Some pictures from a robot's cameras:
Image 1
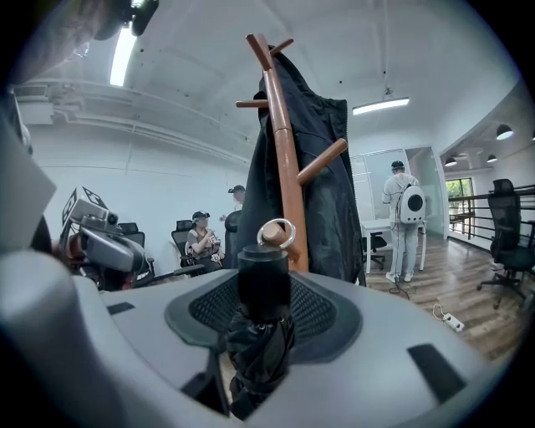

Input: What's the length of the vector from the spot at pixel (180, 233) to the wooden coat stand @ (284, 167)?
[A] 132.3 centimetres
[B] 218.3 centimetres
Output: [B] 218.3 centimetres
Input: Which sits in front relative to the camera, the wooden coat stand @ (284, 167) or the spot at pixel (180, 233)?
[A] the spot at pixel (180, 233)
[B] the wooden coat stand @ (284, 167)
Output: [B] the wooden coat stand @ (284, 167)
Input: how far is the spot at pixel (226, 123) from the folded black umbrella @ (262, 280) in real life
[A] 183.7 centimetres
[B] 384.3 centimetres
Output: [B] 384.3 centimetres
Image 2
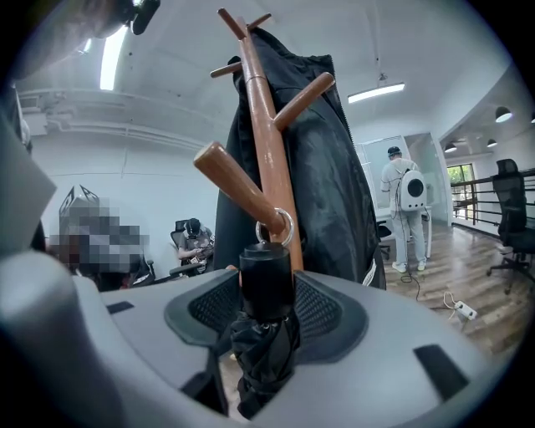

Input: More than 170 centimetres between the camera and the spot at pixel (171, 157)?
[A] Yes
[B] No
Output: [A] Yes
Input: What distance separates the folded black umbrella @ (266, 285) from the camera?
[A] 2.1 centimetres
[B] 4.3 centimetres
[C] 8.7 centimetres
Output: [C] 8.7 centimetres
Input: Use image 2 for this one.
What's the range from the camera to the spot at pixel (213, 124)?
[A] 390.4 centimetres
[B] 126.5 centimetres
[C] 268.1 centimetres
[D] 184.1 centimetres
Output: [C] 268.1 centimetres
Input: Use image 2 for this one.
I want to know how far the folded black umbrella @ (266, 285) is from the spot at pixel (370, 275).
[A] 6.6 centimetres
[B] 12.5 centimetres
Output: [B] 12.5 centimetres
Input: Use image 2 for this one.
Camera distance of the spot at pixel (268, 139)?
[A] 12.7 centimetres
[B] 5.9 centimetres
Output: [A] 12.7 centimetres
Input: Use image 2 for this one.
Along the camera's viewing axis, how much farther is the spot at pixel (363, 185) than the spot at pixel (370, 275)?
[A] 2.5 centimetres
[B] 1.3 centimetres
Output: [A] 2.5 centimetres
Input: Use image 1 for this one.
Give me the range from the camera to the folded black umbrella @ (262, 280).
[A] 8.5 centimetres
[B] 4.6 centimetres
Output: [A] 8.5 centimetres
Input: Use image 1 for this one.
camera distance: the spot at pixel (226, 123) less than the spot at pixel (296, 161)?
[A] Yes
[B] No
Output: [B] No
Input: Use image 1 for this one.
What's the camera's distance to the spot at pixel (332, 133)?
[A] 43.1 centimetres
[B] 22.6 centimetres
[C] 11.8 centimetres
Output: [B] 22.6 centimetres
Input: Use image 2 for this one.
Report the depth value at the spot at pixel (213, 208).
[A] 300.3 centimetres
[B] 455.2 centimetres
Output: [A] 300.3 centimetres
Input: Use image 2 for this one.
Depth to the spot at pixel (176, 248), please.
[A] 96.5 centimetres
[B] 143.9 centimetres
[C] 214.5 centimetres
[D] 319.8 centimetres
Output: [C] 214.5 centimetres
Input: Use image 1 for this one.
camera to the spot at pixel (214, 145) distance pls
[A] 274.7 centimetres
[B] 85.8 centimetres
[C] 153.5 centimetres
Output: [A] 274.7 centimetres
